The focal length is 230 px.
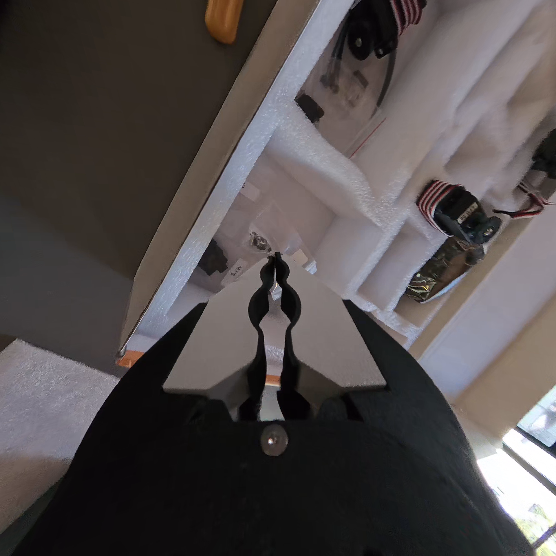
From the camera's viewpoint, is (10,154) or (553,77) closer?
(10,154)

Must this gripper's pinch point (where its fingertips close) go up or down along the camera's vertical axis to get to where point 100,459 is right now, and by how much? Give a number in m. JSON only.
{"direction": "down", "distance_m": 0.053}

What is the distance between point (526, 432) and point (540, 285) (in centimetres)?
198.7

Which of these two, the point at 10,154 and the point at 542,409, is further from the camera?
the point at 542,409

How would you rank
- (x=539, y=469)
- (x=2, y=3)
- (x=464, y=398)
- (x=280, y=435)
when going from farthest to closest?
(x=539, y=469) > (x=464, y=398) > (x=2, y=3) > (x=280, y=435)

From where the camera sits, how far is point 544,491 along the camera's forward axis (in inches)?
80.94

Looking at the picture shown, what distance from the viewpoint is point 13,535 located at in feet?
0.698

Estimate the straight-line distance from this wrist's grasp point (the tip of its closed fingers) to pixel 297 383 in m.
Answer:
0.093

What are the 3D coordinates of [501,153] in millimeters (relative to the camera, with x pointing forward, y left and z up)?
(194, -186, 103)

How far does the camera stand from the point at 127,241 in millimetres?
168

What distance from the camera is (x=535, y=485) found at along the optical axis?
2.108m

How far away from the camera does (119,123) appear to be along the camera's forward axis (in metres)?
0.139

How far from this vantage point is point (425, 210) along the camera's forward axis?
0.575ft

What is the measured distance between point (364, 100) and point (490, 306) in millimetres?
288

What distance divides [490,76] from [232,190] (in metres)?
0.204

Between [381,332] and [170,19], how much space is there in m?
0.194

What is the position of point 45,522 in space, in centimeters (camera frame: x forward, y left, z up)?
(4.3, 4.3, -4.5)

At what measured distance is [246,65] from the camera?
14.3 centimetres

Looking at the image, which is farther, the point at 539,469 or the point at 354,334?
the point at 539,469

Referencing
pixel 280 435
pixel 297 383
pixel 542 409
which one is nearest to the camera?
pixel 280 435

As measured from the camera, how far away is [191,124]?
6.07 inches

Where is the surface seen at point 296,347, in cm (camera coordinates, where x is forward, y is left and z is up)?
(7.6, -0.6, -2.3)

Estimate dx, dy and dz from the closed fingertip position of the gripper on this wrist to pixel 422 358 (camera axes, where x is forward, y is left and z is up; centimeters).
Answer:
(11.8, -16.9, -10.6)

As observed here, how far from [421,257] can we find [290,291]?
0.165 meters

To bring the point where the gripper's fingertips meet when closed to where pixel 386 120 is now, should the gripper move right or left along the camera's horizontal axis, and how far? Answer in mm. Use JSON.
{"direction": "right", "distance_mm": 84}

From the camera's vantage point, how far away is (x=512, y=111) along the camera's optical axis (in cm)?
18.6

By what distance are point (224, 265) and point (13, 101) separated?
14.3cm
